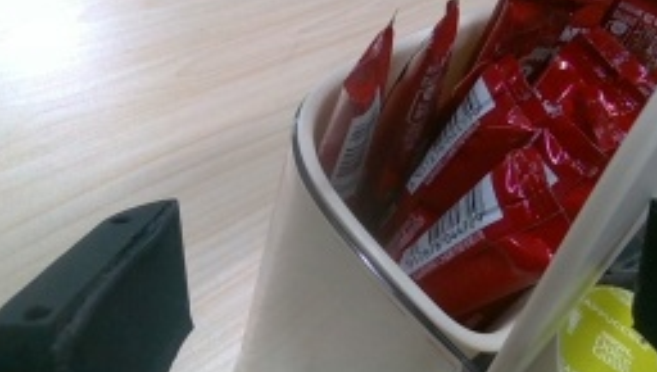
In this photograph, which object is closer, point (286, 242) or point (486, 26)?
point (286, 242)

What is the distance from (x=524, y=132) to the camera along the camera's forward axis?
4.82 inches

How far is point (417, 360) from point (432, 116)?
0.065 m

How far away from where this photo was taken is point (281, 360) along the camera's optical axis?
16.6 cm

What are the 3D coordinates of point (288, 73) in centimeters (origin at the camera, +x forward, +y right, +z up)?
(36.1, -2.5, 7.3)

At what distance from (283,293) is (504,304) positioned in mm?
58

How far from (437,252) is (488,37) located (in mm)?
81

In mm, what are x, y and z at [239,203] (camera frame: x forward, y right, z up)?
(282, -44, -9)

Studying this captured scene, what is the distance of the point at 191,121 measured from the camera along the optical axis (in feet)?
1.020

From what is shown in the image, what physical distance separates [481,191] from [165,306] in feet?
0.223

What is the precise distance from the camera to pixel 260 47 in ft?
1.216

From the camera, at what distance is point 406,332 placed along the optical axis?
0.360 ft

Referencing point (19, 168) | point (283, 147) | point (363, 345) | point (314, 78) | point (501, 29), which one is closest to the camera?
point (363, 345)

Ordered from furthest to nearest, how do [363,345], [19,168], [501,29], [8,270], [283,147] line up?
[283,147]
[19,168]
[8,270]
[501,29]
[363,345]

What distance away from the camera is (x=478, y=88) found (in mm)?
135

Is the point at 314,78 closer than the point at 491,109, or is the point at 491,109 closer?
the point at 491,109

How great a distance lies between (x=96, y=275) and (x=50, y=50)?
29.2 cm

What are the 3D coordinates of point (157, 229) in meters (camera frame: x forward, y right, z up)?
(0.086, -0.026, -0.007)

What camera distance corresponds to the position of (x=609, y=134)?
0.432 ft

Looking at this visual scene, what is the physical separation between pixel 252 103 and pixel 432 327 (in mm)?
250

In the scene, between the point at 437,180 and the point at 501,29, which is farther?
the point at 501,29

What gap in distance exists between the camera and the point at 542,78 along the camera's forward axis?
0.165 metres

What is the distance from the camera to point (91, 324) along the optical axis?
0.067m
